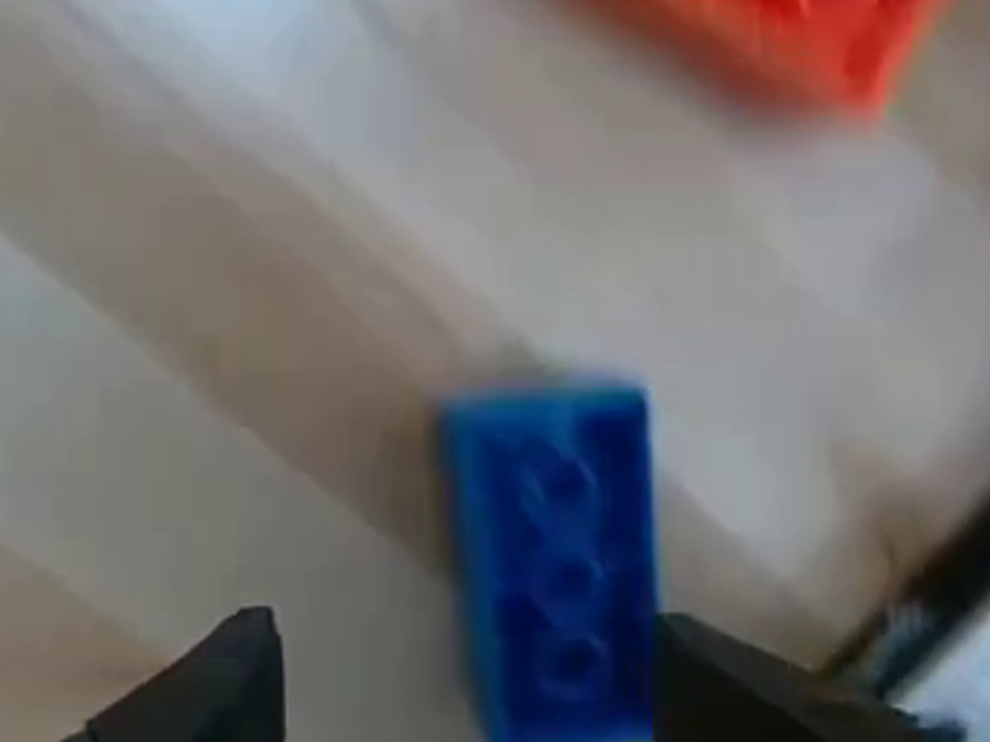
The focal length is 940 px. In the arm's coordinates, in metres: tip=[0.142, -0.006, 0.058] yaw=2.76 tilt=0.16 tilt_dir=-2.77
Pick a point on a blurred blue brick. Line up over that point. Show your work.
Blurred blue brick: at (552, 567)
Spot straight below the gripper: (401, 491)
Error right in the picture: about 0.024 m
Error up in the picture: about -0.009 m
Picture right, in the arm's axes = (cos(yaw), sin(yaw)) = (cos(2.76), sin(2.76)) = (-0.928, 0.372)
Picture up, in the arm's axes = (-sin(yaw), cos(yaw)) = (-0.372, -0.928)
Move = error right * picture right + error up * picture up = 0.024 * (-0.928, 0.372) + (-0.009) * (-0.372, -0.928) = (-0.019, 0.017) m
Target = tip + move = (0.142, -0.006) + (-0.019, 0.017) = (0.123, 0.011) m
Length of the move = sqrt((-0.019)^2 + 0.017^2) = 0.025 m
Lined up already (within 0.02 m)? 0.025 >= 0.02, so no
